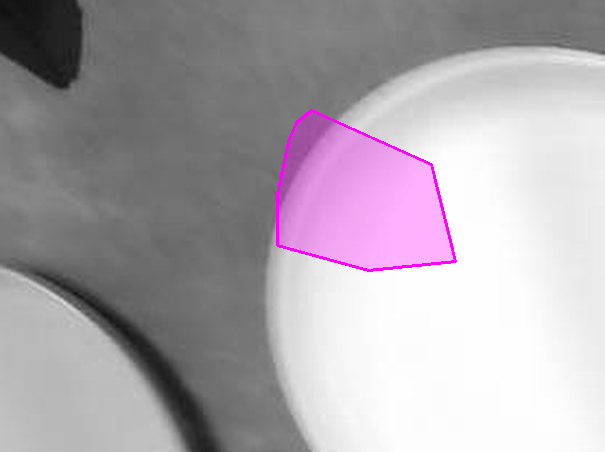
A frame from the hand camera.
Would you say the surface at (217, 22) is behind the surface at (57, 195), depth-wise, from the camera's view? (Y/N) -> N
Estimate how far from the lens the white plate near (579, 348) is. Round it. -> Approx. 34 cm
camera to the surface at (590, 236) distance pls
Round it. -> Approx. 32 cm
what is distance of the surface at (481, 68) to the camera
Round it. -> Approx. 31 cm
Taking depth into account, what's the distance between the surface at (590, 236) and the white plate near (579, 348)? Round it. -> Approx. 4 cm
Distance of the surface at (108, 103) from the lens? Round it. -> Approx. 41 cm
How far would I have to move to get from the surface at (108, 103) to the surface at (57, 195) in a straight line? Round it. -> Approx. 5 cm
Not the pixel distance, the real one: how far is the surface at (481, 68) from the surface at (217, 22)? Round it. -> Approx. 11 cm
